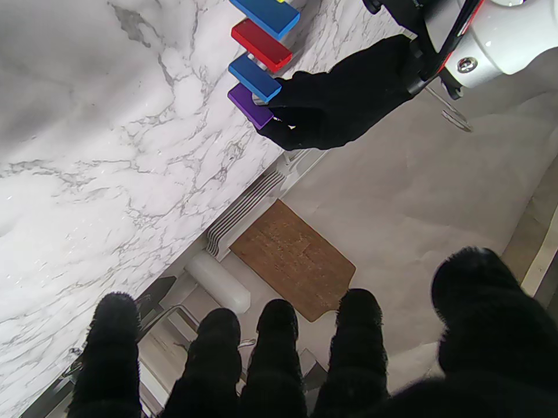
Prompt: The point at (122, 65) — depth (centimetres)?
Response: 16.9 centimetres

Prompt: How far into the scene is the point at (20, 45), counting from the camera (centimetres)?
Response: 12.0 centimetres

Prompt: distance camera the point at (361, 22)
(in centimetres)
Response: 45.8 centimetres

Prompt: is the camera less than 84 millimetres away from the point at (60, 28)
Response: no

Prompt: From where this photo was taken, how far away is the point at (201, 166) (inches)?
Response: 14.4 inches

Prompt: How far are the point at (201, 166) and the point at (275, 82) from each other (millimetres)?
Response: 140 millimetres

